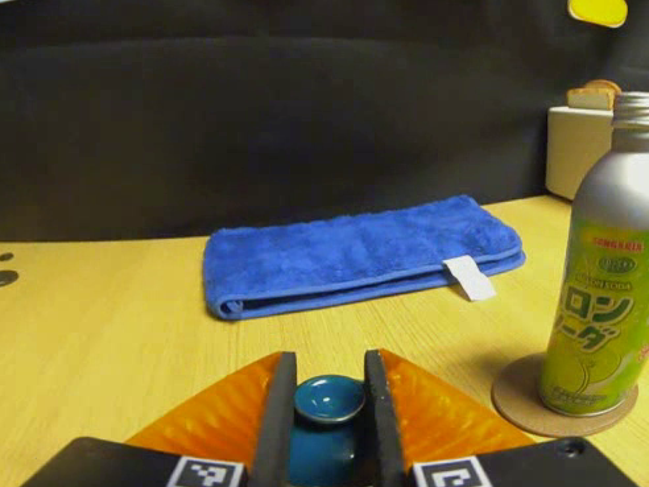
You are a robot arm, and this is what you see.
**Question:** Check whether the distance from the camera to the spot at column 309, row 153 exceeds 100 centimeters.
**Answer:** no

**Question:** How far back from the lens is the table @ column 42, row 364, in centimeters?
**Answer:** The table @ column 42, row 364 sits about 25.9 centimeters away.

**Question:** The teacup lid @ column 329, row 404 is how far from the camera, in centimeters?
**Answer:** Its depth is about 12.7 centimeters.

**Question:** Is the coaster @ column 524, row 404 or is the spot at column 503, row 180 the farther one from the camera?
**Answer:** The spot at column 503, row 180, I'd say.

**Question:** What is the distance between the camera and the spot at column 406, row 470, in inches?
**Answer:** Around 2.9 inches.

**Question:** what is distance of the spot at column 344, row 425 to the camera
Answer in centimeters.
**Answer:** Around 12.0 centimeters.

